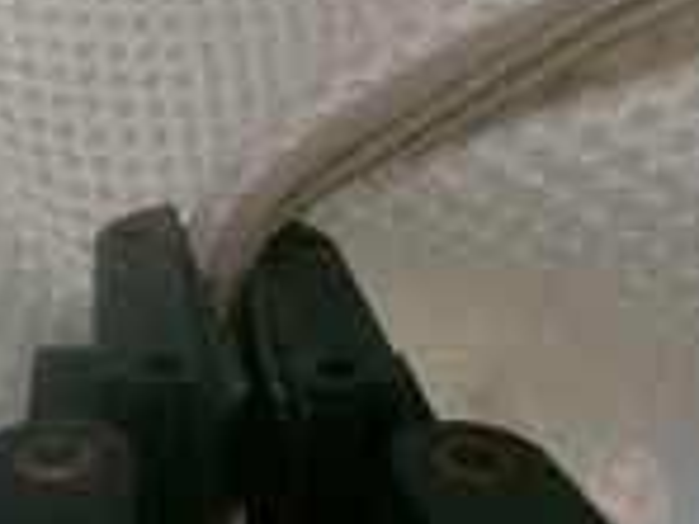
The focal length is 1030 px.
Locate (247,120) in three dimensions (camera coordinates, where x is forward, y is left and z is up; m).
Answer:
(0.122, 0.012, 0.017)

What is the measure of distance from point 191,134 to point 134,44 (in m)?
0.02

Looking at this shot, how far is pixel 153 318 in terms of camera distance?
83 millimetres

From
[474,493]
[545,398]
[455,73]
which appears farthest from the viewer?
[545,398]

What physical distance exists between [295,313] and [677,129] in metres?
0.05

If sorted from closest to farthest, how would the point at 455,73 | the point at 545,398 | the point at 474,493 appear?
the point at 474,493 → the point at 455,73 → the point at 545,398

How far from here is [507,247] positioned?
0.12 meters

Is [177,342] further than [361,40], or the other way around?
[361,40]

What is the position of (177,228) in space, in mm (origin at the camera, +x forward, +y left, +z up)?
(100, 17, 3)

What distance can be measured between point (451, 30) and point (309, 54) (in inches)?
0.86

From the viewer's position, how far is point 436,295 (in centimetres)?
12.6

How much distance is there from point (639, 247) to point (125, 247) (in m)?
0.05

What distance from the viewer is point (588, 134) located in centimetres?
10.8

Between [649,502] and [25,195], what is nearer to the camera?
[25,195]

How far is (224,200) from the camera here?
0.10 m

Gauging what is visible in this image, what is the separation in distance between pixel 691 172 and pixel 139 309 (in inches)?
2.28

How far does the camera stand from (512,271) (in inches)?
4.75

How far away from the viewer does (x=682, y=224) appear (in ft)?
0.37

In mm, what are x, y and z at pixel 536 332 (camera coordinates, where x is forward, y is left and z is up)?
(134, -22, -9)

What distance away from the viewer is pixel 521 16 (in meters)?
0.11

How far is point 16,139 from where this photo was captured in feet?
0.41

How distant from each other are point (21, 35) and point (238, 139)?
0.112ft

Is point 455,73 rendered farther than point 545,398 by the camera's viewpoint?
No
